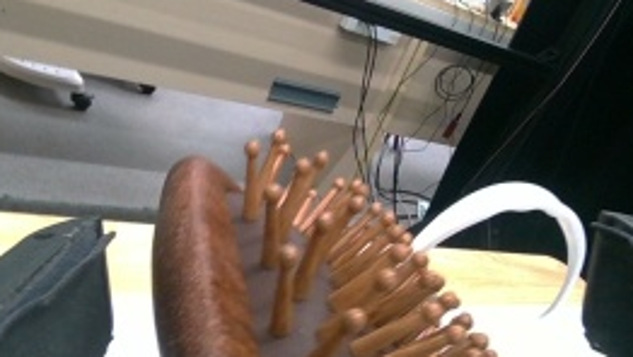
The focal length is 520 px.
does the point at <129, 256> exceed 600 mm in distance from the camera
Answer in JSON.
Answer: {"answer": false}
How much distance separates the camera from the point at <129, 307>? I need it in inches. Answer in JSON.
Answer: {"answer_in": 10.6}
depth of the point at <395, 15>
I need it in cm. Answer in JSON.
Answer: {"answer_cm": 106.2}
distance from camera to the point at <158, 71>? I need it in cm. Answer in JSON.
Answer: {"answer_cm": 127.5}
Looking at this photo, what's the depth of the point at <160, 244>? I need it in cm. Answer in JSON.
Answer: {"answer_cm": 8.2}
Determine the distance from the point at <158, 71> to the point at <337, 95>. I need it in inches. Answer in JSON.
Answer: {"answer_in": 19.6}
